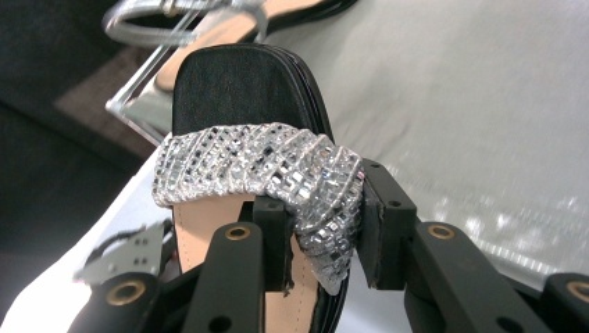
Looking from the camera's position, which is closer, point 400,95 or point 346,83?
point 400,95

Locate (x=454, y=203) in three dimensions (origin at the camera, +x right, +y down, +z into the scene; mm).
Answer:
(169, 39, 316)

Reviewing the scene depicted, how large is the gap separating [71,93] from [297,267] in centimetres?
130.6

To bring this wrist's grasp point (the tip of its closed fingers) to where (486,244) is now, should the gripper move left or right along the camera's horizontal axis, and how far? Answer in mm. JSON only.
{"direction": "right", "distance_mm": 176}

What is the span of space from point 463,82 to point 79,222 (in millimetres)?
1463

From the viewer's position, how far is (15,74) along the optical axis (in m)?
0.955

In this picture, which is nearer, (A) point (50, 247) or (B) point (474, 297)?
(B) point (474, 297)

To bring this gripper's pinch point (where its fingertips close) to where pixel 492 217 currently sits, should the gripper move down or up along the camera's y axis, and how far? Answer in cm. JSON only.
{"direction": "down", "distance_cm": 4.4}

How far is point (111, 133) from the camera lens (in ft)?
4.041

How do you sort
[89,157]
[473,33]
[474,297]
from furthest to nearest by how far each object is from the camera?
[89,157] → [473,33] → [474,297]

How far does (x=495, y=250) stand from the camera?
0.282 m

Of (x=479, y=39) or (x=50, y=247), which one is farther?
(x=50, y=247)

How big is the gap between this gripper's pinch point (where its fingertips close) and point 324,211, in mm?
31

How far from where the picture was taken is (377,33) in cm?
48.3

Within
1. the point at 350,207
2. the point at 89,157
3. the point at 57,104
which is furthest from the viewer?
the point at 89,157

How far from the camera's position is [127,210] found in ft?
1.693

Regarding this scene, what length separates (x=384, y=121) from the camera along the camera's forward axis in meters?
0.400

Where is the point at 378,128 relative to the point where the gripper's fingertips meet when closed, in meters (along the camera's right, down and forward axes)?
(0.103, -0.056, 0.286)

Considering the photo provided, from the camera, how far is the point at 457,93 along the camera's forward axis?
37.6 cm

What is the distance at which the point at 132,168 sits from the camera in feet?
4.425

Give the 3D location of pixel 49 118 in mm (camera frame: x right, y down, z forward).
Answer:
(-866, -168, 1060)

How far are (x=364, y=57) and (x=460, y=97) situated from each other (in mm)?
161

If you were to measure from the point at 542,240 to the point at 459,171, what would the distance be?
0.315 feet

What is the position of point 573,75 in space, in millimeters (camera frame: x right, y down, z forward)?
(308, -100, 331)

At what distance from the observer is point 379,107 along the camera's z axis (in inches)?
16.25

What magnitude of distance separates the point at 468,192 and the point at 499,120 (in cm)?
9.7

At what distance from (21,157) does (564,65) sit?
4.726ft
